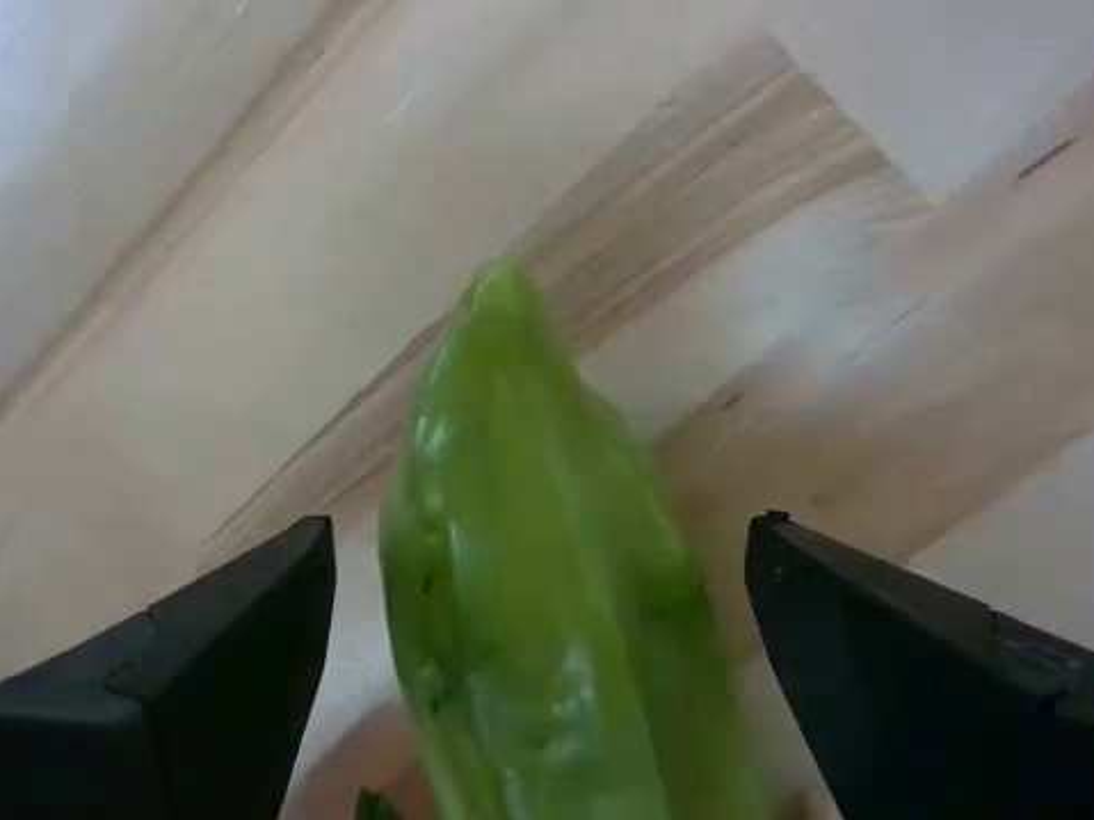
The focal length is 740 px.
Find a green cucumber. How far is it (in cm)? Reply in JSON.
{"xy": [526, 617], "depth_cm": 9.3}
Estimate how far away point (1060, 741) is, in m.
0.056
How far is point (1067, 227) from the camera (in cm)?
11.5
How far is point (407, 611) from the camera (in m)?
0.104
